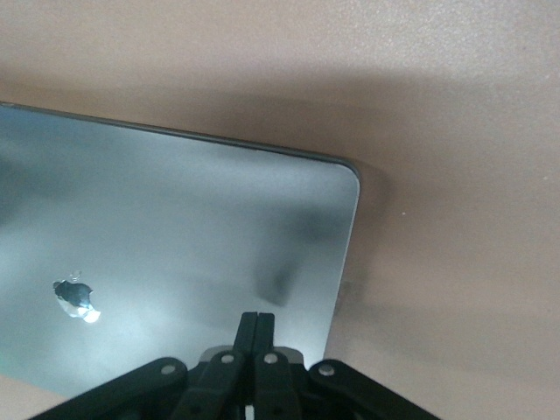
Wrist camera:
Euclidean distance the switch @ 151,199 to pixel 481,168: Can't see any switch.
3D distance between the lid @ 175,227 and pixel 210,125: 53 mm.
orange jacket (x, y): Not found.
